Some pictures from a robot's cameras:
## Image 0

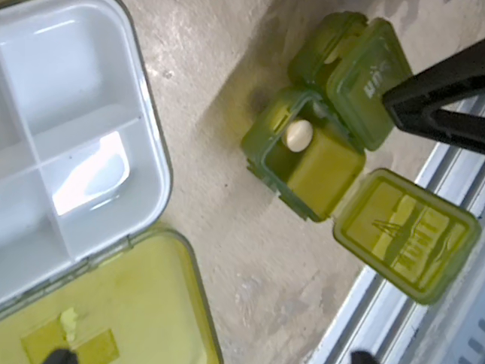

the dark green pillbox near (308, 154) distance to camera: 17.3 centimeters
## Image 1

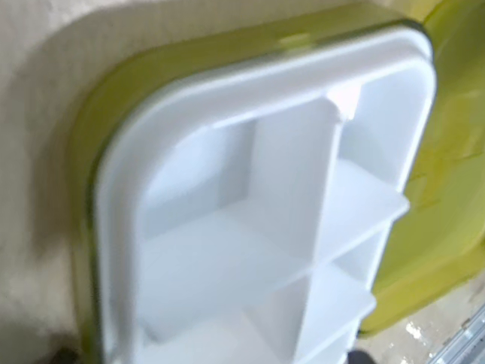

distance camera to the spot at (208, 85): 6.6 centimeters
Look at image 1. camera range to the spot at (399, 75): 8.4 centimeters
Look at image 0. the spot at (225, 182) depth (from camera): 17.4 centimeters
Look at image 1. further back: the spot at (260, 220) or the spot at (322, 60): the spot at (260, 220)
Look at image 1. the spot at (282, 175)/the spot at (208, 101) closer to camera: the spot at (208, 101)
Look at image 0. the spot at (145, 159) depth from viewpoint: 14.5 centimeters
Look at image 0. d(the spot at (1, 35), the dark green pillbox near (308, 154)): 10.2 centimeters
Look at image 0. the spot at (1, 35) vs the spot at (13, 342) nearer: the spot at (1, 35)
